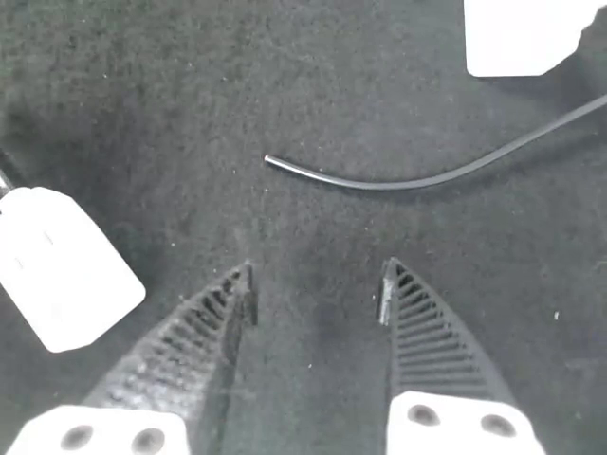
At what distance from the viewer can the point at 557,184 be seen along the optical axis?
0.488 ft

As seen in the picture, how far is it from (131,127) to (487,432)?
0.144m

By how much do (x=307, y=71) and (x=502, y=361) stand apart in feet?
0.393

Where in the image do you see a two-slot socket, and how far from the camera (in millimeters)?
(57, 275), 135 millimeters

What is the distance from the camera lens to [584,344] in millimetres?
142

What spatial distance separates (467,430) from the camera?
0.073m

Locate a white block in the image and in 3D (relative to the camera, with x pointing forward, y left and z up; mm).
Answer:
(522, 32), at (143, -74, 62)

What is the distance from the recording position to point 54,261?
13.5 cm

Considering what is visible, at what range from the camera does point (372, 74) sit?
0.510 feet

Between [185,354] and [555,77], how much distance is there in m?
0.153

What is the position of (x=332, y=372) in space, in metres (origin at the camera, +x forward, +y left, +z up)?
(0.145, -0.011, -0.051)

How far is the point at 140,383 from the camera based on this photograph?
8.4 cm

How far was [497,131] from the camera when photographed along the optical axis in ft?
0.498

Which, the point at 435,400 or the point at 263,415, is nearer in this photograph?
the point at 435,400

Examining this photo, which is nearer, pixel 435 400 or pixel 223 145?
pixel 435 400

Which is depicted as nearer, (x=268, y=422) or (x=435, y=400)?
(x=435, y=400)

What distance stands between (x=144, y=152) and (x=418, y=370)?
0.119m

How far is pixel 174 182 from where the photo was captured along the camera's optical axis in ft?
0.508

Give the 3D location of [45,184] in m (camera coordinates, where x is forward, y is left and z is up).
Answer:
(0.158, 0.092, 0.013)
